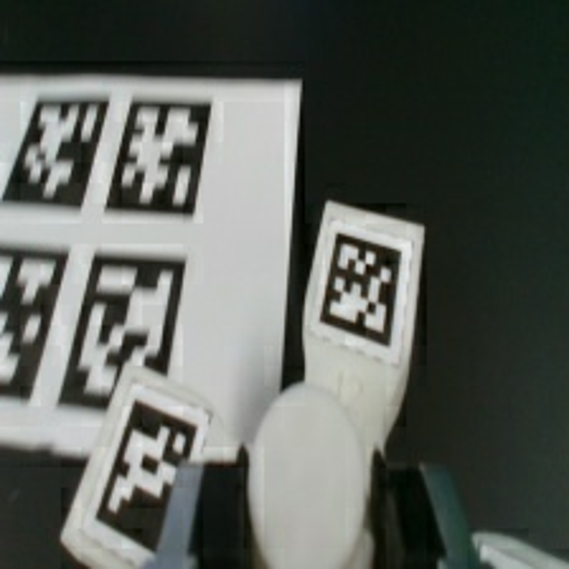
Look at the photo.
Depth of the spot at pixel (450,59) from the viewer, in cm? 22.0
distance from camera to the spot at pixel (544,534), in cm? 14.4
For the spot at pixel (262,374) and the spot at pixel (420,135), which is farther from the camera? spot at pixel (420,135)
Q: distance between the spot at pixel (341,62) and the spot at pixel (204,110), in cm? 7.9
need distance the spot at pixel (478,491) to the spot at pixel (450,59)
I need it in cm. 13.3
